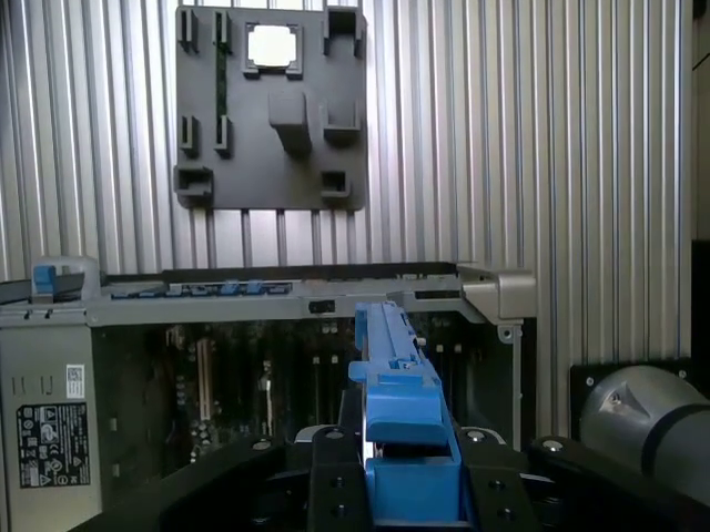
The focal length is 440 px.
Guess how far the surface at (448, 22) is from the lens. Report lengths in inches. about 19.5 inches
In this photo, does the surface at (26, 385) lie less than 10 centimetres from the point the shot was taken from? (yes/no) no
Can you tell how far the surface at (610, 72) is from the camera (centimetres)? about 51.3 centimetres
